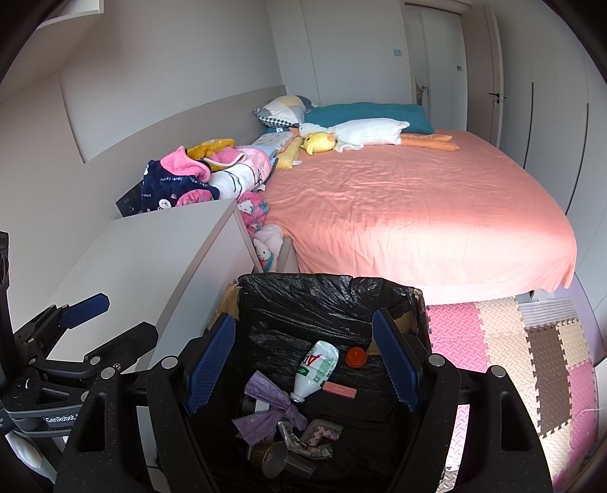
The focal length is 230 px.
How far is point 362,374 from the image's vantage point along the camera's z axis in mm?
422

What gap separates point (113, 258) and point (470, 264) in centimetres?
112.7

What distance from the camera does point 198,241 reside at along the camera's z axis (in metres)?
0.357

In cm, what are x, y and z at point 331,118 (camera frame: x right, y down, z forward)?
(20.7, -103.7, 154.0)

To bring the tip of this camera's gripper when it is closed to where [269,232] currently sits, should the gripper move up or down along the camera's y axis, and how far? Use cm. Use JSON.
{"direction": "up", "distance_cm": 11.5}

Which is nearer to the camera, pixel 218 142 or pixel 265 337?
pixel 265 337

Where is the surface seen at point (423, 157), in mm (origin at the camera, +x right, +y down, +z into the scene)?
(696, -573, 1144)

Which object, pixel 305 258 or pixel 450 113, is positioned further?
pixel 450 113

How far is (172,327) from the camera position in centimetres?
26.9

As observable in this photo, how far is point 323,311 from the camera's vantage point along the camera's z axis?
1.279 feet

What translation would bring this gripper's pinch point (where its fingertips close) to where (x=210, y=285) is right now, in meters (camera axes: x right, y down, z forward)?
(-0.156, 0.014, 0.236)

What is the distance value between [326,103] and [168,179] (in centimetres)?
248.2

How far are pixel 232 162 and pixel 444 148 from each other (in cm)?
127.0

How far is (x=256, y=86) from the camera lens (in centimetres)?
156.5

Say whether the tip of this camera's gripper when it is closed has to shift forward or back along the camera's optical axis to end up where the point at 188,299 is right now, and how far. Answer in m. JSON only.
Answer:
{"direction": "forward", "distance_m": 0.178}

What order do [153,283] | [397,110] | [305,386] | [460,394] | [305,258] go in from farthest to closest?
[397,110]
[305,258]
[305,386]
[153,283]
[460,394]

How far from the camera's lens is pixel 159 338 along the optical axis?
24.2cm

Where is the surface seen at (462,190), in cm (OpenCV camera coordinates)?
(71.5, -29.1, 84.3)

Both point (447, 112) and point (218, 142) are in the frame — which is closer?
point (218, 142)

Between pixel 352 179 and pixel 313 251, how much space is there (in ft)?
1.410

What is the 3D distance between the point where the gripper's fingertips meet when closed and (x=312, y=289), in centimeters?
25.3

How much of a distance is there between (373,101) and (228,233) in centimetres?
277.5

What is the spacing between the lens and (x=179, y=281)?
0.293 m

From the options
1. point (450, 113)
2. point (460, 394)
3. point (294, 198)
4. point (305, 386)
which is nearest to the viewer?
point (460, 394)

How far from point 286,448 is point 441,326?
0.868 metres

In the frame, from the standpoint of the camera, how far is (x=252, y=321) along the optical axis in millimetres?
457

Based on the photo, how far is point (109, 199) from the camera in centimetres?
54.0
